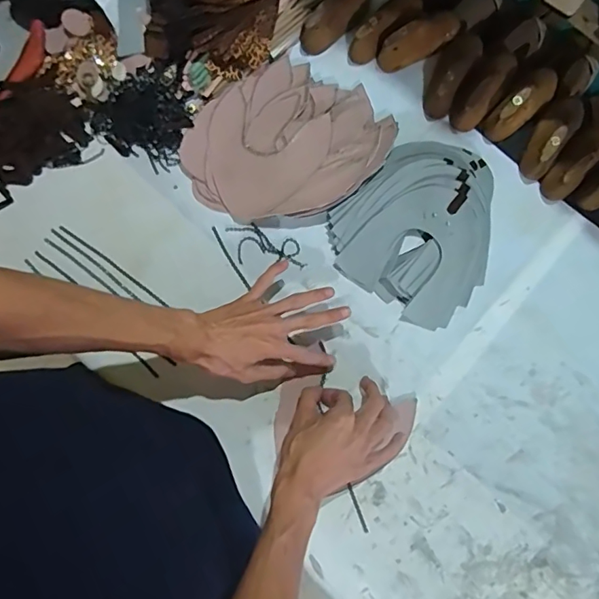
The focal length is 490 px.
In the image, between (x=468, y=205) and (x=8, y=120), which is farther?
(x=8, y=120)

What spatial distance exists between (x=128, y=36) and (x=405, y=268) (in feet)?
1.65

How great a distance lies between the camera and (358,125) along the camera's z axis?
0.66m

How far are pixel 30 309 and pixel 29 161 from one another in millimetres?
400

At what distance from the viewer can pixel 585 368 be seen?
617 millimetres

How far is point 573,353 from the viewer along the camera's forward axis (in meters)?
0.62

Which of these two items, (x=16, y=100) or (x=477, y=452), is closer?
(x=477, y=452)

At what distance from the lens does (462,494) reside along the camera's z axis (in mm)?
605

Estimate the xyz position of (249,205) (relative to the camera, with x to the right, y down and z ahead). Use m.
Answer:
(-0.065, -0.126, 0.646)

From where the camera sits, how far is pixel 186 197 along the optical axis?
672mm

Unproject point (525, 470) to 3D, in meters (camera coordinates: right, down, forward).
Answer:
(0.280, 0.208, 0.601)

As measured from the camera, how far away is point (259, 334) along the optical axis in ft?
1.82

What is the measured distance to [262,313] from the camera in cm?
56.9

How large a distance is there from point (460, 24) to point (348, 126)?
0.776ft

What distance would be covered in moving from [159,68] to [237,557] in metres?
0.61

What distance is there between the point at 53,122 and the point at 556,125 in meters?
0.68

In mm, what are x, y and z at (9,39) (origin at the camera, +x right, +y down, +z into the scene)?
(-416, -375, 707)

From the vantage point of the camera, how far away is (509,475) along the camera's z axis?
0.60 meters

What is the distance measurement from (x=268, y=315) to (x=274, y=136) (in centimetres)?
24.7

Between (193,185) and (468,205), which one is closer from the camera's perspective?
(468,205)

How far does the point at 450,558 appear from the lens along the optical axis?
1.952ft
